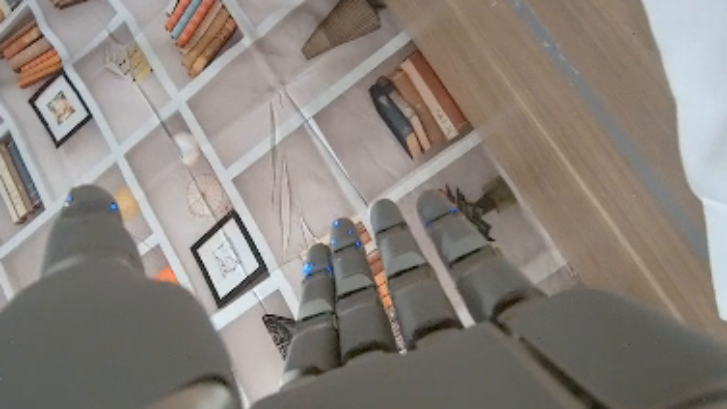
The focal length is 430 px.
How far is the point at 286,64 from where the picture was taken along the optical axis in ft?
2.21

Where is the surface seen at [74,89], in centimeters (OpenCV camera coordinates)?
(-52.1, -19.0, 72.7)

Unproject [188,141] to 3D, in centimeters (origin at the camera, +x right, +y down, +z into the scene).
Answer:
(-28.8, -9.4, 67.7)

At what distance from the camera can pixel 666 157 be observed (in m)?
0.32

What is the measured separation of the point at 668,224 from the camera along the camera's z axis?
0.36 m

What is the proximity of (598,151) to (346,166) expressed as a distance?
33.3 centimetres

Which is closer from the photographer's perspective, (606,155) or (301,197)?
(606,155)

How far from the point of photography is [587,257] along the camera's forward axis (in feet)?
1.74

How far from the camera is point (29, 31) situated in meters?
0.77

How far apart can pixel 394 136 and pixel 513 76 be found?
0.722ft

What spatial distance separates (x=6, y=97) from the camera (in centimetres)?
75.2

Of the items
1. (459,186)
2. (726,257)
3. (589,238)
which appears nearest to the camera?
(726,257)

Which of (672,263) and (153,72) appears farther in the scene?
(153,72)

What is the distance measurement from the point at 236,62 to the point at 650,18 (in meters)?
0.57

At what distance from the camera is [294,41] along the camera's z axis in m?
0.68

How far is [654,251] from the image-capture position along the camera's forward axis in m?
0.40

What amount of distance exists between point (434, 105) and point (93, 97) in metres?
0.58

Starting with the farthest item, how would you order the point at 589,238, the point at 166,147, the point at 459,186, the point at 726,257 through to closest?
the point at 166,147
the point at 459,186
the point at 589,238
the point at 726,257

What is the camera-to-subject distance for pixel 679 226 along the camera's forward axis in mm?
351

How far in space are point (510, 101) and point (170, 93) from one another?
0.52 meters

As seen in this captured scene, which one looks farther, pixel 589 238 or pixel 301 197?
pixel 301 197

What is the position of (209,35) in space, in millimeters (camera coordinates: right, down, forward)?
(-256, -252, 698)

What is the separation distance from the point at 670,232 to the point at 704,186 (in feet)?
0.35
